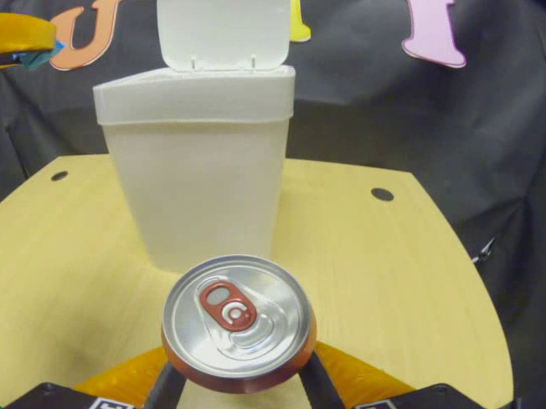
distance from the spot at (172, 89) to the pop can seen at (238, 321) is roughly 7.9 inches
For the spot at (203, 298) versus the spot at (409, 115), closer to the camera is the spot at (203, 298).
Of the pop can seen at (238, 321) and the spot at (362, 124), the more remote from the camera is the spot at (362, 124).
The range from the camera to the spot at (172, 89) is 7.5 inches.
In this image, the depth of the spot at (383, 320) is roughly 11.8 inches.
